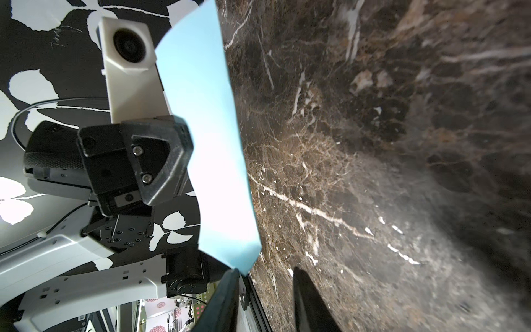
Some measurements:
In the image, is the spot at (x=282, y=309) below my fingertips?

Yes

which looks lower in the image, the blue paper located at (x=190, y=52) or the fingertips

The fingertips

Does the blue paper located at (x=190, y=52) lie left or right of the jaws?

Left

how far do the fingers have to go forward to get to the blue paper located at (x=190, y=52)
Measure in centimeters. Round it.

3 cm

